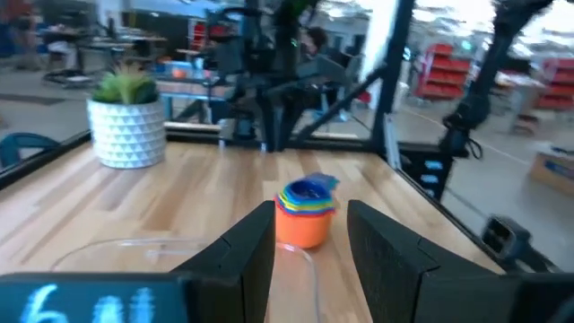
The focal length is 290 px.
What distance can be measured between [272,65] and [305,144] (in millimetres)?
437

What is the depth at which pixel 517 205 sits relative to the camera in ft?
8.25

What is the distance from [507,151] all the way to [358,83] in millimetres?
4404

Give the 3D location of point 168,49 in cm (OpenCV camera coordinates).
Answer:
(-188.5, -178.4, 451.0)

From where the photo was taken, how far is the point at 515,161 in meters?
3.66

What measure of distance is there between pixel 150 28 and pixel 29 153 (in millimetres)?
4623

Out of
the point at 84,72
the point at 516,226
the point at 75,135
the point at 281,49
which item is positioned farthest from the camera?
the point at 84,72

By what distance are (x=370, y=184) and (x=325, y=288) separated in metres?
0.33

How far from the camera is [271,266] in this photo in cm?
9.3

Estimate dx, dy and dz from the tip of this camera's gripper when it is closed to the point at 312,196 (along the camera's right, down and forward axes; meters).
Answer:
(0.023, 0.025, 0.294)

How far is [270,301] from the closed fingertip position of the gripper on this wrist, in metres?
0.23

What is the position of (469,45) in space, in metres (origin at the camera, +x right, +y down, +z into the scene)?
(2.736, -1.799, 4.356)

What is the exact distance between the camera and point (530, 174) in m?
3.08

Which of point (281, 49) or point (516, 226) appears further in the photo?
point (516, 226)

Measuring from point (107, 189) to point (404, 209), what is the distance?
1.693ft

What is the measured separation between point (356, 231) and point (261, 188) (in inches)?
17.95

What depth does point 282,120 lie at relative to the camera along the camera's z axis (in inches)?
14.23

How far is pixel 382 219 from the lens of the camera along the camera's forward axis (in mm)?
87

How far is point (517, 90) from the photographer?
4.34 m

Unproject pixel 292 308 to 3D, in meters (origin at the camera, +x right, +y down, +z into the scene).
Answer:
(0.004, 0.149, 0.299)

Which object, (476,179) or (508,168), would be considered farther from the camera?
(508,168)

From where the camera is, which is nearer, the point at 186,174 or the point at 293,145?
the point at 186,174

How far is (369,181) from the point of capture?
0.62m

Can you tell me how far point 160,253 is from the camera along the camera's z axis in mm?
355

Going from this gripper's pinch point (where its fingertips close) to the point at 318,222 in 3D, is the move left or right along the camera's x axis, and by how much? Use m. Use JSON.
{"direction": "right", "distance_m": 0.028}

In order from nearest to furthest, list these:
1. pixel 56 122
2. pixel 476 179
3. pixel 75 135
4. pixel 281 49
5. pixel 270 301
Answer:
1. pixel 270 301
2. pixel 281 49
3. pixel 75 135
4. pixel 476 179
5. pixel 56 122

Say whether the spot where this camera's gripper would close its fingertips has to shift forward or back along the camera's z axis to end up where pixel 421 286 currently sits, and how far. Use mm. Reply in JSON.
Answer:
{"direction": "back", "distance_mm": 50}
